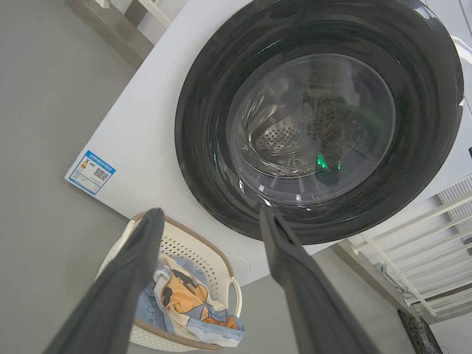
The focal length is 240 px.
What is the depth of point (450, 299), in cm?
212.8
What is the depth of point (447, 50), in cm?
32.8
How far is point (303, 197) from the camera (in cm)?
54.3
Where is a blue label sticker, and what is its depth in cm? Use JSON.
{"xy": [93, 171], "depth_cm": 51.5}
